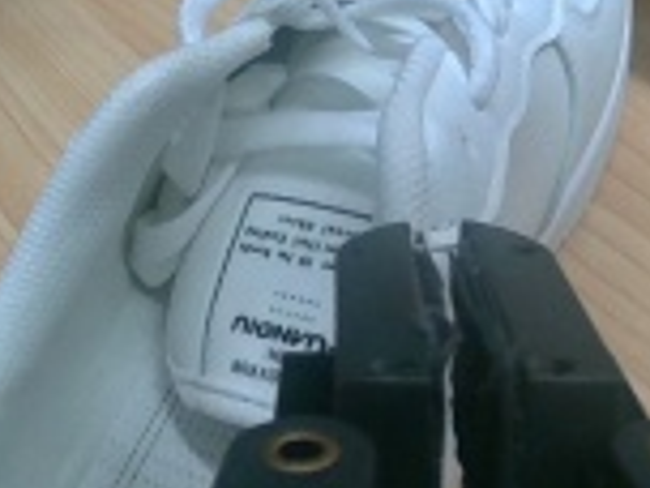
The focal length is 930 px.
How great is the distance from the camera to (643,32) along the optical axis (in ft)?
0.942

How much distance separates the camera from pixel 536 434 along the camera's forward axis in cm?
7.6

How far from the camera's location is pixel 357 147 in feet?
0.576

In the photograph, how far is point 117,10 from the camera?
31.4 centimetres

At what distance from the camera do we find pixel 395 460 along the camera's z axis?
79 millimetres

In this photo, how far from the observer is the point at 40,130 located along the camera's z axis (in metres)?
0.284

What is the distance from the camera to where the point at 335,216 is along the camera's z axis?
17.6 cm

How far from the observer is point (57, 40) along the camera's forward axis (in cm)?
30.8

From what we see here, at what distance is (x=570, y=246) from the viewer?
0.244 meters
